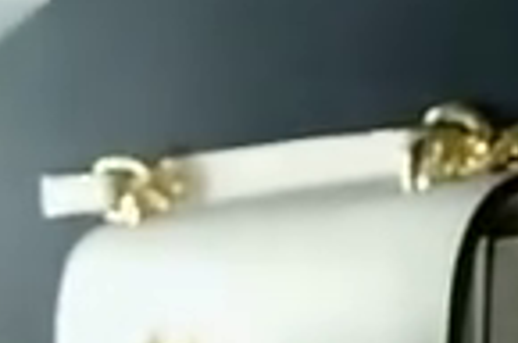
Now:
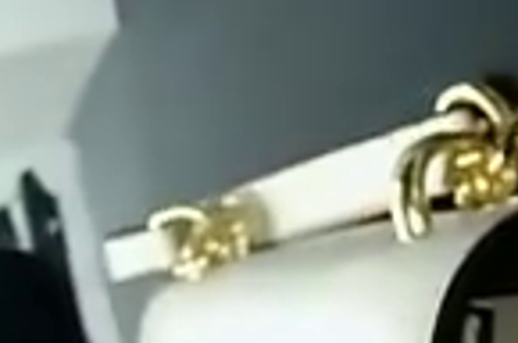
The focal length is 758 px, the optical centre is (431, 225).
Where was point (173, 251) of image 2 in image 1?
[111, 197]
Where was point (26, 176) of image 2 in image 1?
out of view
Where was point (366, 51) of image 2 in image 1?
[338, 60]
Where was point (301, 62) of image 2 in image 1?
[266, 60]
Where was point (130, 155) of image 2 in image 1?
[27, 125]
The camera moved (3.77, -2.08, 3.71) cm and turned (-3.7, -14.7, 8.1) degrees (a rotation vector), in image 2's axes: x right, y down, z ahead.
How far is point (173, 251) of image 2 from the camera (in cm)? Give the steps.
Same point in image 1: (111, 197)
Lens distortion: too large to triangulate
Depth ≈ 24.5 cm
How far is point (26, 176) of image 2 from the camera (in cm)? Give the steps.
Same point in image 1: out of view, so can't triangulate
Depth ≈ 166.5 cm
